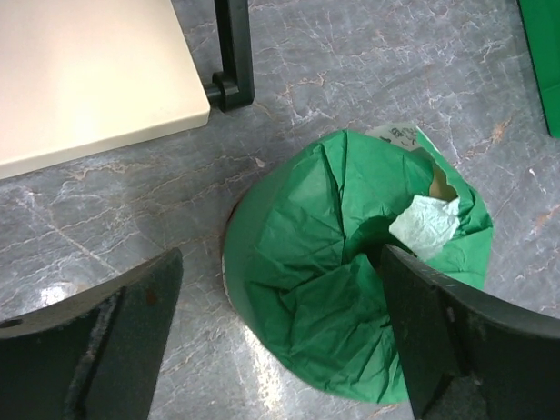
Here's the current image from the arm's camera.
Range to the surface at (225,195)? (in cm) 24.7 centimetres, roughly.
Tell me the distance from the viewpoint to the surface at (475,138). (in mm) 333 millimetres from the camera.
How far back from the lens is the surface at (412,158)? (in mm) Depth: 156 millimetres.
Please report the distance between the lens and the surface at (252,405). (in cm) 23.9 centimetres.
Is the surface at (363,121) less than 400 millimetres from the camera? Yes
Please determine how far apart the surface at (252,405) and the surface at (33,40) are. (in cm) Close to 25.7 centimetres.
